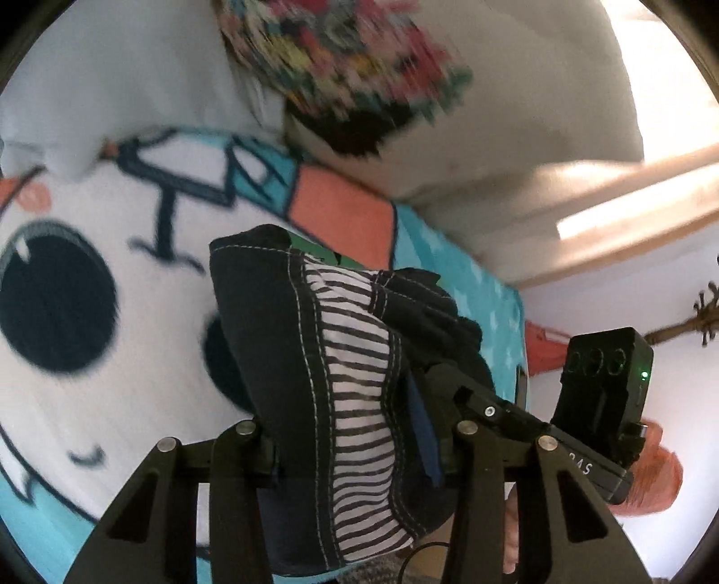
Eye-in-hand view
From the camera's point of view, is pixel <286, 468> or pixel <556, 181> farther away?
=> pixel <556, 181>
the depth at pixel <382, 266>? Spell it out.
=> two hundred eighty-six millimetres
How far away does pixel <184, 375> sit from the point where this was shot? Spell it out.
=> one hundred thirty-seven millimetres
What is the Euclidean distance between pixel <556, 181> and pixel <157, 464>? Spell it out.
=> four hundred sixty-two millimetres
